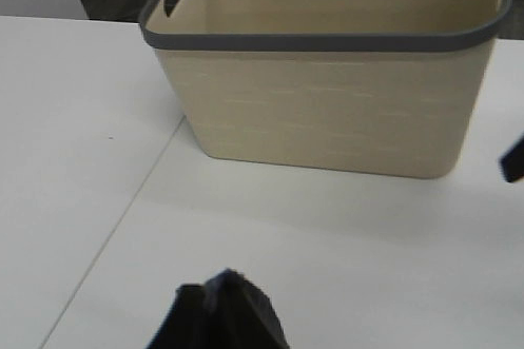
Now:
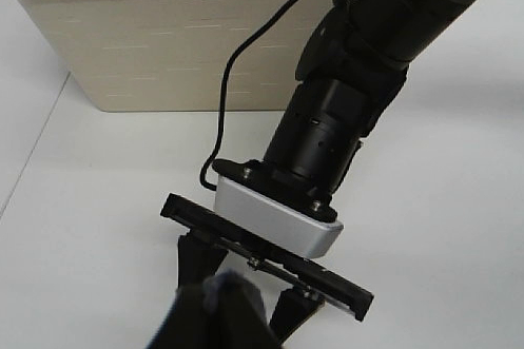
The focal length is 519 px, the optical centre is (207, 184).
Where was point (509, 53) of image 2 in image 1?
out of view
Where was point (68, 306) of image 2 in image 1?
hidden
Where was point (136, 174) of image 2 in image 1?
[238, 223]
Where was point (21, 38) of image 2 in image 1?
[142, 81]
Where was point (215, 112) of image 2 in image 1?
[321, 169]
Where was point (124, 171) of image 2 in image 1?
[227, 218]
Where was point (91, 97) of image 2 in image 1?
[202, 143]
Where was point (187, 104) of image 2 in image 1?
[294, 160]
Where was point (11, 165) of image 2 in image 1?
[120, 199]
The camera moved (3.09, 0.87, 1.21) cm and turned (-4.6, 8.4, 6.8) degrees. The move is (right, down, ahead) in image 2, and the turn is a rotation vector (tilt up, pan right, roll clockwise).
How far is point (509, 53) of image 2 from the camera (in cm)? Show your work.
Match in image 1: out of view, so can't triangulate
Depth: about 59.4 cm
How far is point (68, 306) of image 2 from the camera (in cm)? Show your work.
Match in image 1: hidden, so can't triangulate
Depth: about 53.8 cm
